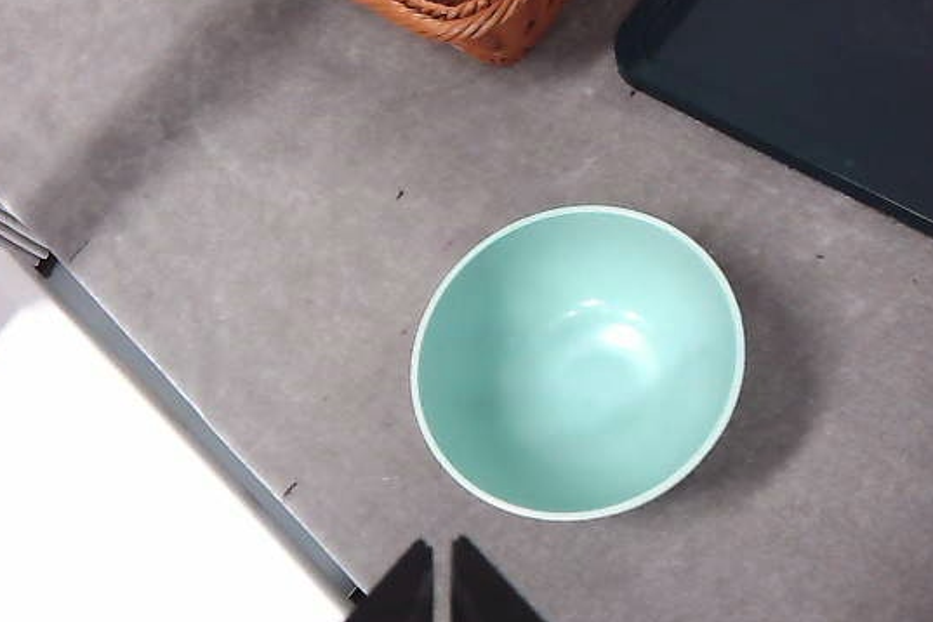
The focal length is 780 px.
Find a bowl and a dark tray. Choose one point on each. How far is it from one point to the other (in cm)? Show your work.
Bowl: pixel (579, 358), depth ≈ 33.4 cm
Dark tray: pixel (841, 75), depth ≈ 33.2 cm
Difference in the image plane ≈ 16.2 cm
Depth difference = 33.4 - 33.2 = 0.2 cm
Distance = √(difference in the image plane² + depth difference²) = √(16.2² + 0.2²) = 16.2 cm
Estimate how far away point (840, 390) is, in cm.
29.6
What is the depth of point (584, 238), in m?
0.308
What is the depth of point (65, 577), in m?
0.399
